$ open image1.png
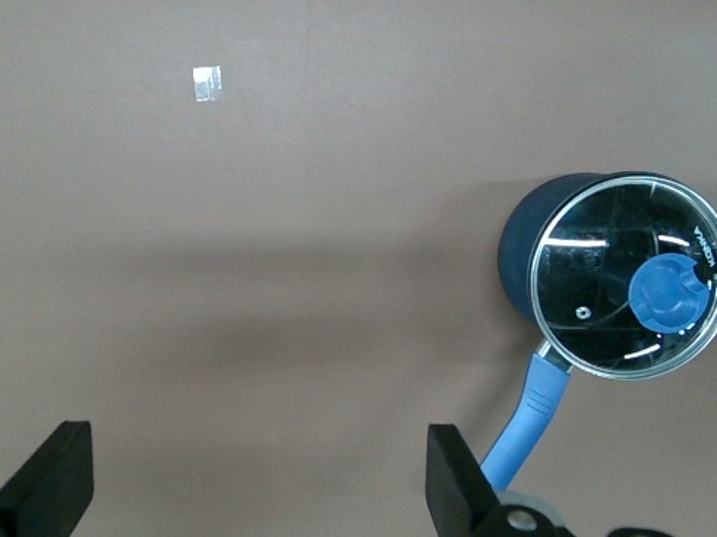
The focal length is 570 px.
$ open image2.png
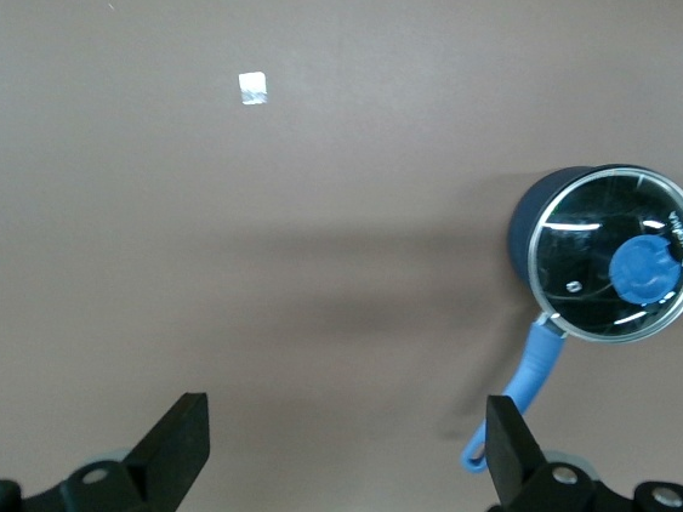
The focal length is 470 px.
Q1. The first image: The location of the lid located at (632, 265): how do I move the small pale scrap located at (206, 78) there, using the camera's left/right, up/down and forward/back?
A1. right 0.35m; down 0.17m; back 0.07m

